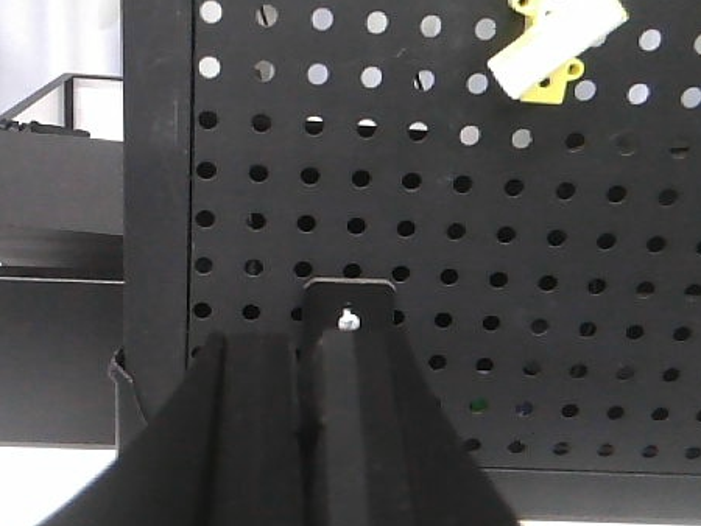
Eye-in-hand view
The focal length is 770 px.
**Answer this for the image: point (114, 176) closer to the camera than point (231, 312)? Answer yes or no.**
No.

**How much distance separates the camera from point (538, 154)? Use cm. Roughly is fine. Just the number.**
23

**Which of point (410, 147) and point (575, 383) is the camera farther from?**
point (575, 383)

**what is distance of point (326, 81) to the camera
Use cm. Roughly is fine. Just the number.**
22

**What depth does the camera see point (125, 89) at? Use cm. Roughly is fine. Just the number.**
21

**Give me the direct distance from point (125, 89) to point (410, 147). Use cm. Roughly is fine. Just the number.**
9

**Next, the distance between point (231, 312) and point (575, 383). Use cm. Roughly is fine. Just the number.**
12

